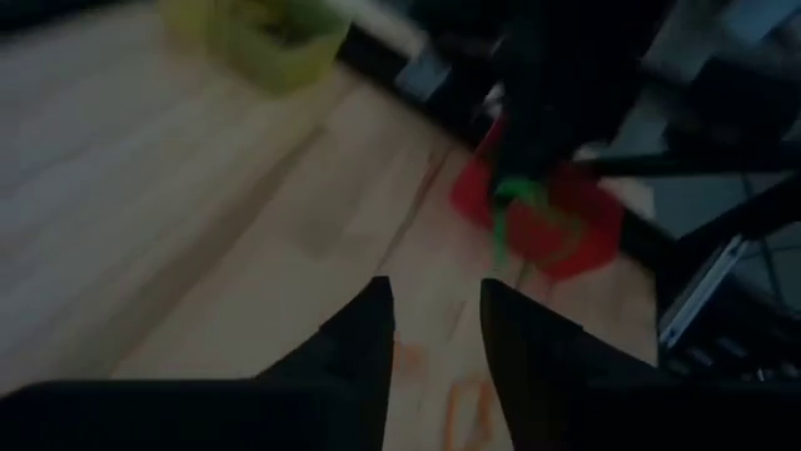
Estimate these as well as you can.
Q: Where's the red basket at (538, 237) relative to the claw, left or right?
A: Right.
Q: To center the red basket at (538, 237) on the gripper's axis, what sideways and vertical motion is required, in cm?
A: 13.6 centimeters to the right / 10.4 centimeters down.
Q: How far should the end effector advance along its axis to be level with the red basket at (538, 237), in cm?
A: Roughly 31.7 centimeters.
